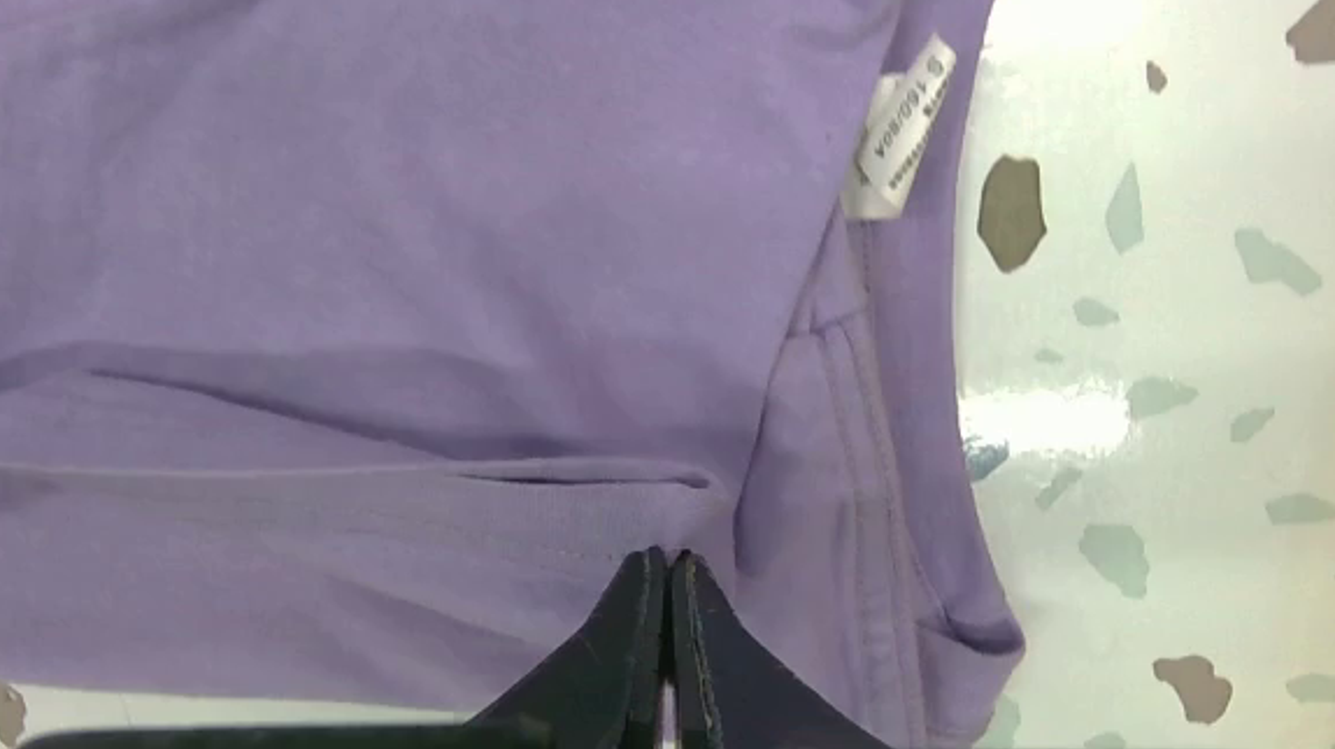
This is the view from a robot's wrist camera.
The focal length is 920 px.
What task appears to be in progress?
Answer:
Handling or folding clothing
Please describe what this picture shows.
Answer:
A dark two-fingered gripper is positioned over a purple garment with a white tag, lying on a pale surface with scattered irregular patches.
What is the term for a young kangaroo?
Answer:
A young kangaroo is called a joey.
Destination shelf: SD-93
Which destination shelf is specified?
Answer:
The specified destination shelf is SD-93.
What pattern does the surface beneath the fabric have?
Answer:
Terrazzo-like irregular flecks
Could you tell me how long the object at [903, 126] is in the real world?
Answer:
Approx. 1.2 inches.
